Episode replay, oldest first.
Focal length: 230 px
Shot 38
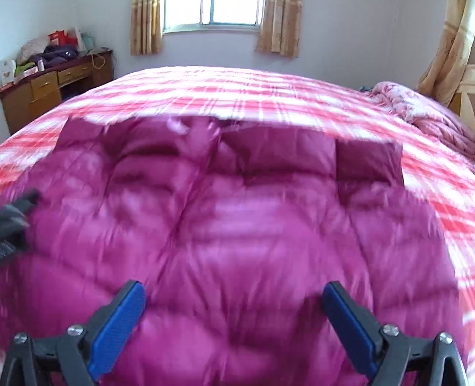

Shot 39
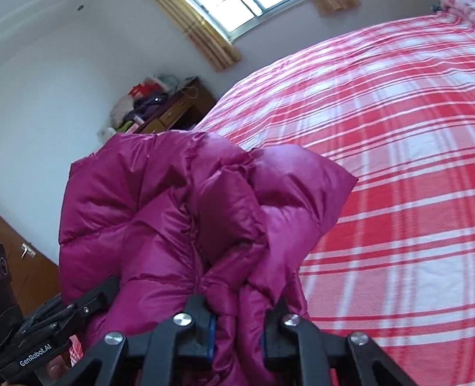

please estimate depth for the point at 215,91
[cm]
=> Approximately 243 cm.
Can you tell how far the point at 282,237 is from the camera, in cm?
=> Approximately 11 cm.
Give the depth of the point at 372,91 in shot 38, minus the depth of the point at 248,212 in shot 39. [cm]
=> 95 cm.
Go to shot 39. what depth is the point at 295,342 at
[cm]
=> Approximately 7 cm.
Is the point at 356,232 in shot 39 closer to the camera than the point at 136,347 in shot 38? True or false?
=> False.
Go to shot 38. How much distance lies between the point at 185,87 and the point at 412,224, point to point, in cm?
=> Approximately 67 cm.
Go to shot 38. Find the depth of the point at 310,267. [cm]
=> Approximately 13 cm.
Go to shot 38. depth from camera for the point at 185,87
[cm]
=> Approximately 63 cm.
